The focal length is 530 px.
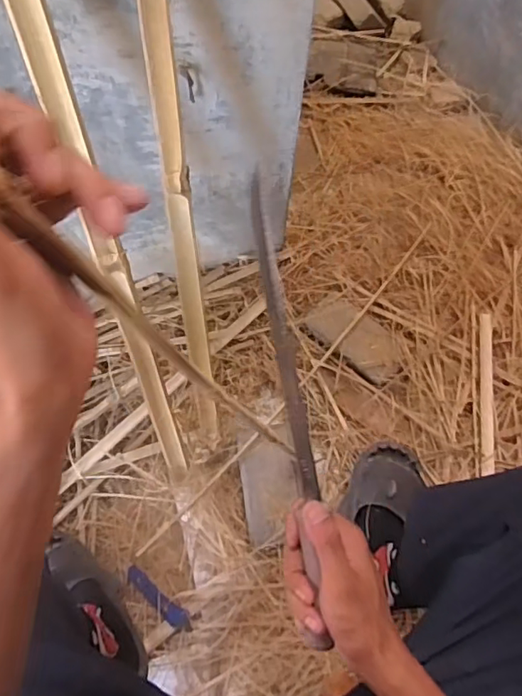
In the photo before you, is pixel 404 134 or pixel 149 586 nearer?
pixel 149 586

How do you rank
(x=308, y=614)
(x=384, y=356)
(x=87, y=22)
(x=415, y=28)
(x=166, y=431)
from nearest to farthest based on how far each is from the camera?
1. (x=308, y=614)
2. (x=87, y=22)
3. (x=166, y=431)
4. (x=384, y=356)
5. (x=415, y=28)

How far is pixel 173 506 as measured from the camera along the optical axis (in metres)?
0.930

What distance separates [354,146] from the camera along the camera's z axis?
4.553ft

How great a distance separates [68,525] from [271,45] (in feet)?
2.796

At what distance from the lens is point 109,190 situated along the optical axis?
206 mm

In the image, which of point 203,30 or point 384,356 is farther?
point 384,356

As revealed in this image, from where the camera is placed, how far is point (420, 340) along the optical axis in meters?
1.057

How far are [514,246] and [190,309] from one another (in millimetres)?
774

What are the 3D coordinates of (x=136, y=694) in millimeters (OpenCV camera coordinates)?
(-110, 305, 484)

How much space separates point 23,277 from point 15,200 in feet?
0.112

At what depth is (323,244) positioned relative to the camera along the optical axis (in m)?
1.181

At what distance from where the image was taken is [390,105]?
144.1 centimetres

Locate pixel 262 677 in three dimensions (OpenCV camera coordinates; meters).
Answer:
(0.002, 0.512, 0.859)

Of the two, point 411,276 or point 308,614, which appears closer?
point 308,614

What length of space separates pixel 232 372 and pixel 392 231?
0.483 metres

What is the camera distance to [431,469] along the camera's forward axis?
97.0cm

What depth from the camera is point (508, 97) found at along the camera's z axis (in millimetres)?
1330

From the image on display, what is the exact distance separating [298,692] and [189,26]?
978 millimetres

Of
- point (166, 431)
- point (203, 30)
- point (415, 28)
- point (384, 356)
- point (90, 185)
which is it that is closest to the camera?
point (90, 185)

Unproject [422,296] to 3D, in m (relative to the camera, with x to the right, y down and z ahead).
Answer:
(0.335, -0.110, 1.117)

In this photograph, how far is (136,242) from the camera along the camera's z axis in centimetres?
100.2

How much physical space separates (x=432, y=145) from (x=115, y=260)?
38.03 inches
